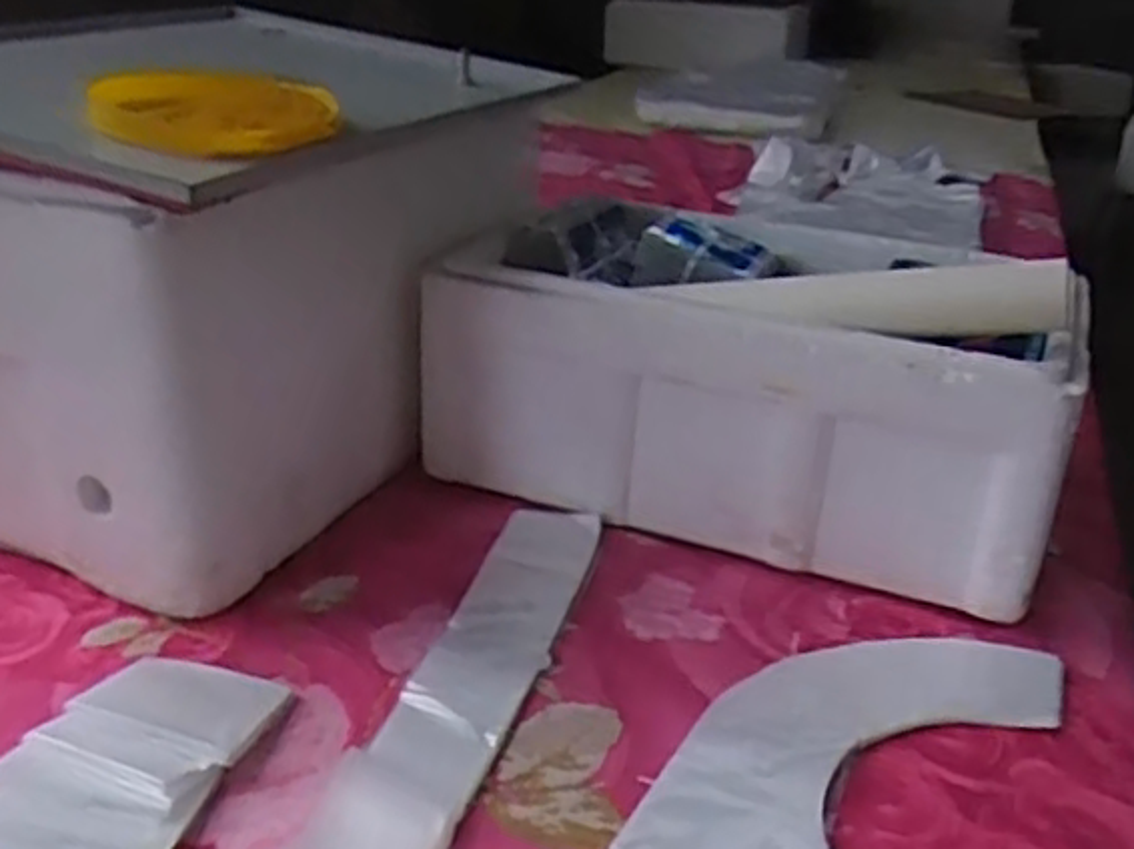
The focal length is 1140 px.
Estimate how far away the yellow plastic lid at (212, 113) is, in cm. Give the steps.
Edge pixels: (86, 106), (341, 119)
Physical size: about 13.7 cm
Size in pixels = sqrt((341 - 86)^2 + (119 - 106)^2) = 255 px
Distance = focal length * physical size / size in pixels = 1140 * 13.7 / 255 = 61.2 cm
